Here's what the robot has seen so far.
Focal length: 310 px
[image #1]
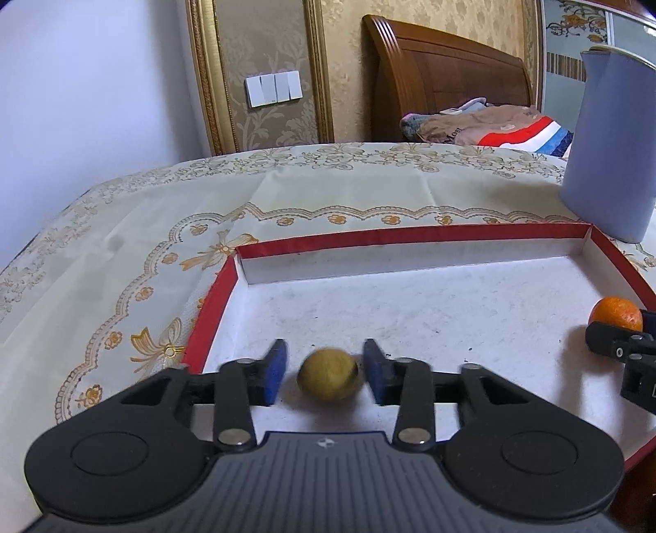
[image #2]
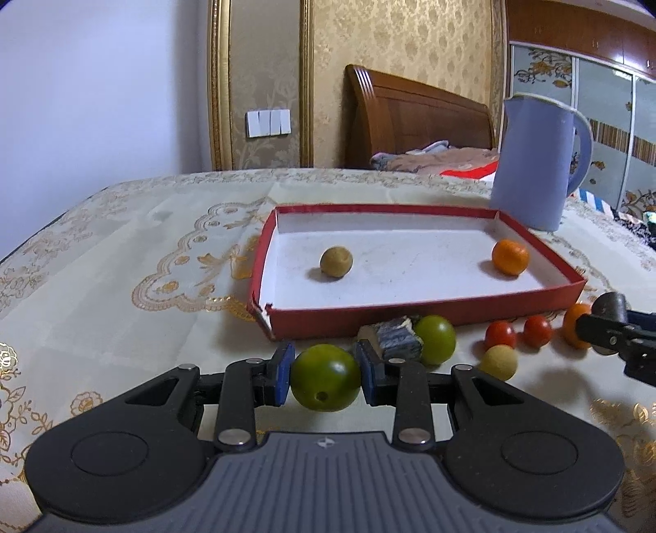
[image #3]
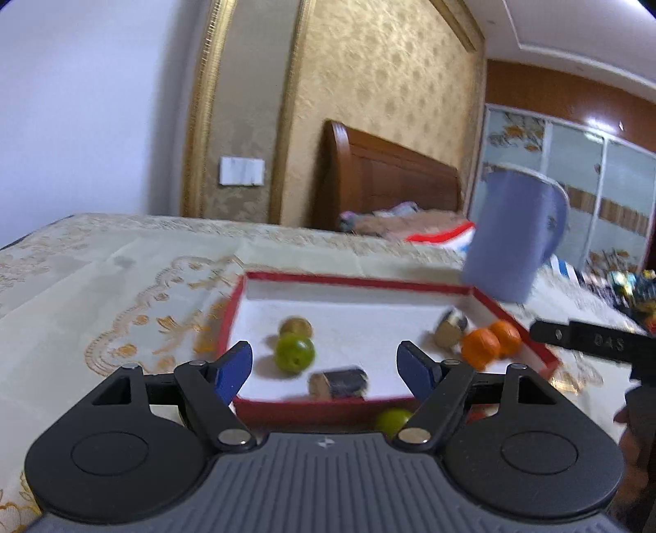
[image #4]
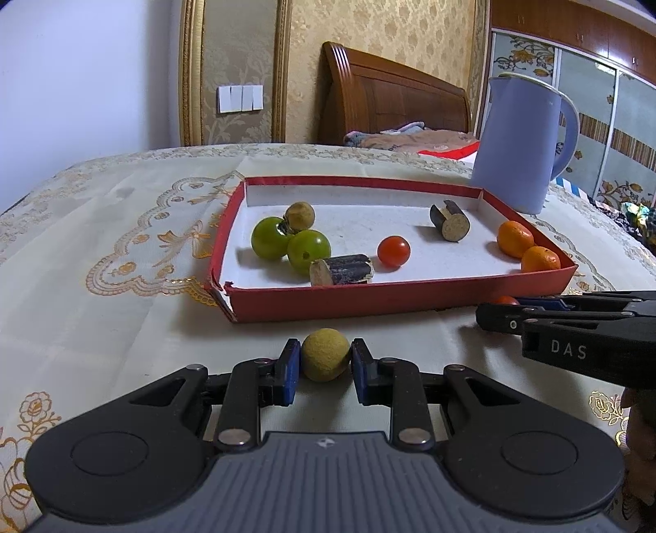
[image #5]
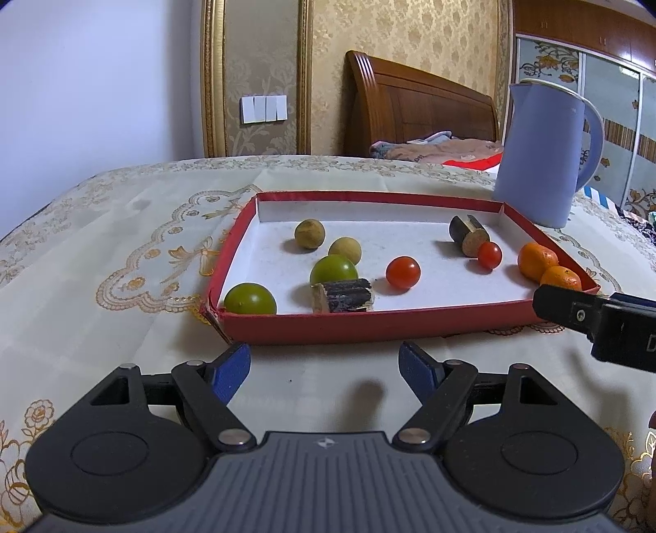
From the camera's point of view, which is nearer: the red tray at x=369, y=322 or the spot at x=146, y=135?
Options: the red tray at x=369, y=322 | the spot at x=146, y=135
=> the red tray at x=369, y=322
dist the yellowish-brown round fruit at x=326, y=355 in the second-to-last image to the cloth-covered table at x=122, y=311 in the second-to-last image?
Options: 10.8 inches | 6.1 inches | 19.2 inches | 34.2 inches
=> 6.1 inches
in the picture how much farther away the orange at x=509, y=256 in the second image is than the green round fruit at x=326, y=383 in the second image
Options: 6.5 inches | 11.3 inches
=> 6.5 inches
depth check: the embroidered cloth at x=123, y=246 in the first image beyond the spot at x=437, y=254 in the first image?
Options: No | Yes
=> Yes
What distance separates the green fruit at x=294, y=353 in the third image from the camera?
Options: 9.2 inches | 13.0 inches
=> 9.2 inches
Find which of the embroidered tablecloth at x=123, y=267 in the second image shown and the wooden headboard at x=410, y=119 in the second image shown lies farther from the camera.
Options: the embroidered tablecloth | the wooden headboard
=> the wooden headboard
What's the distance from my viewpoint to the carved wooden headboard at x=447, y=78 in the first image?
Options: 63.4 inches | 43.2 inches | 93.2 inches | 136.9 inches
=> 43.2 inches
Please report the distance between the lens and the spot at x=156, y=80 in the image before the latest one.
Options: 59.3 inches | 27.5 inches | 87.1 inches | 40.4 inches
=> 27.5 inches
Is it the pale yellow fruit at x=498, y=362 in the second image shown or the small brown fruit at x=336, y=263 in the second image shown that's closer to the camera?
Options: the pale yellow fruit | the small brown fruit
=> the pale yellow fruit
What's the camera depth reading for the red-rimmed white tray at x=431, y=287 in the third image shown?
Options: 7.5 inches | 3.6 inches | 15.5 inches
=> 15.5 inches
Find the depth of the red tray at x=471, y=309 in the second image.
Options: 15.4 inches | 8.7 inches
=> 8.7 inches
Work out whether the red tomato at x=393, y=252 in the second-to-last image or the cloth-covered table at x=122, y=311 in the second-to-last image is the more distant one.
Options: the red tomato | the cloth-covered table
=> the red tomato
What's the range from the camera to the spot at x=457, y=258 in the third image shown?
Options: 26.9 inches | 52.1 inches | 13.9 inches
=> 26.9 inches
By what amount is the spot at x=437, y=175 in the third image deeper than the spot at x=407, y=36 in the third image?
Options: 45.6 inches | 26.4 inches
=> 26.4 inches
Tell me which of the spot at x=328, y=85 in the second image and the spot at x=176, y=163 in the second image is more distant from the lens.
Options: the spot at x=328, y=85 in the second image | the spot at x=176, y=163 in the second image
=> the spot at x=328, y=85 in the second image
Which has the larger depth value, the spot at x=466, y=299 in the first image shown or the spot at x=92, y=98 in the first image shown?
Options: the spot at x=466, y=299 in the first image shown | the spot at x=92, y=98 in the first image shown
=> the spot at x=92, y=98 in the first image shown
